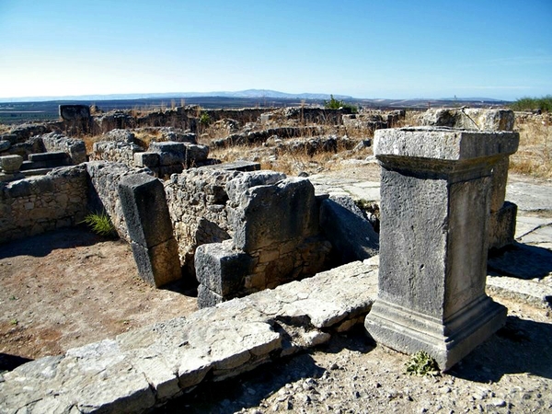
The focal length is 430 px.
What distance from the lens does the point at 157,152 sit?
8.95m

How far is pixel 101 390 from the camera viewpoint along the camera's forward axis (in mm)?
2250

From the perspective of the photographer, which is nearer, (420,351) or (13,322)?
(420,351)

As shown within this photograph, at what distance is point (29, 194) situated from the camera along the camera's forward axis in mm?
8703

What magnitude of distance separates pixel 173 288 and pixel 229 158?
19.8ft

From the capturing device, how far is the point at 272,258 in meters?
4.98

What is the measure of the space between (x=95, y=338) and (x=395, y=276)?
384 cm

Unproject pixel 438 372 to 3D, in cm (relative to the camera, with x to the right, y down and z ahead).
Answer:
(97, 99, 255)

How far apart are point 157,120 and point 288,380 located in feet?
62.8

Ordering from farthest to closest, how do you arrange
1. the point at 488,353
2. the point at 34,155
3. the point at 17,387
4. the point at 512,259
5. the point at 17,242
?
the point at 34,155
the point at 17,242
the point at 512,259
the point at 488,353
the point at 17,387

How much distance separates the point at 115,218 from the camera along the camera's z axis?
8.38 metres

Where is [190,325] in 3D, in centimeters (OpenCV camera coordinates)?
(-59, 81, 292)

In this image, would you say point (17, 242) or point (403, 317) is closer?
point (403, 317)

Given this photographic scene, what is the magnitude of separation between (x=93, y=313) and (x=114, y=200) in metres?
3.15

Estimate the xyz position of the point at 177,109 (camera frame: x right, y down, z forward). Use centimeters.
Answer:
(-500, -495, 2148)

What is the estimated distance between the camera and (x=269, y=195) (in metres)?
4.73

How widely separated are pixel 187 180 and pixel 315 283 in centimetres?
334

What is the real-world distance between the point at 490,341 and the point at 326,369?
115 centimetres

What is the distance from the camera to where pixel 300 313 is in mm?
3127

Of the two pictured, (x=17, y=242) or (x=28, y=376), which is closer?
(x=28, y=376)

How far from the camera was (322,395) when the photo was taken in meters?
2.43

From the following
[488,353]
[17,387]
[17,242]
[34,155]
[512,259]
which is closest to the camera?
[17,387]

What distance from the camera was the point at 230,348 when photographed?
2619 mm
